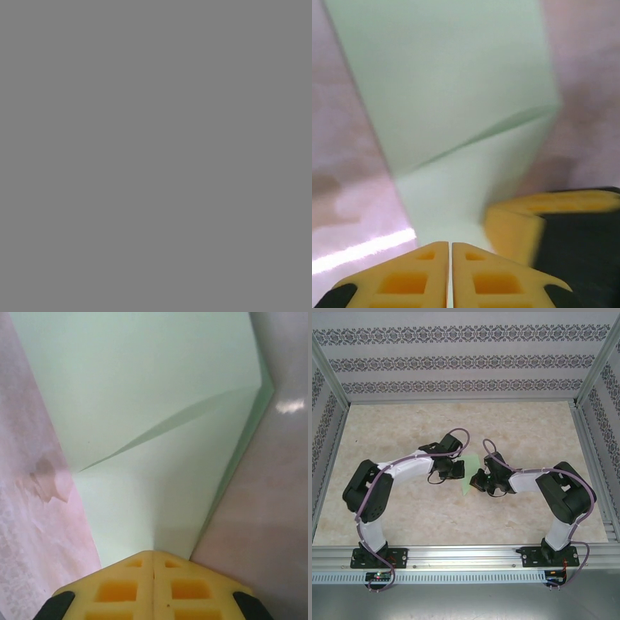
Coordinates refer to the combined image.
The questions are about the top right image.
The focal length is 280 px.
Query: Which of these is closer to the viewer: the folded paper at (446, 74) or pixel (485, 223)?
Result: The folded paper at (446, 74).
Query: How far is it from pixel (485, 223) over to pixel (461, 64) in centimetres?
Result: 8.2 cm.
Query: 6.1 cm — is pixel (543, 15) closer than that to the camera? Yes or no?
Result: No.
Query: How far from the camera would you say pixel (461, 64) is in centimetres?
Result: 12.7 cm.
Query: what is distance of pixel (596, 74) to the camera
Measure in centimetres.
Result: 16.5 cm.
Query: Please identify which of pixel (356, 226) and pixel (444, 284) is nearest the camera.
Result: Pixel (444, 284).
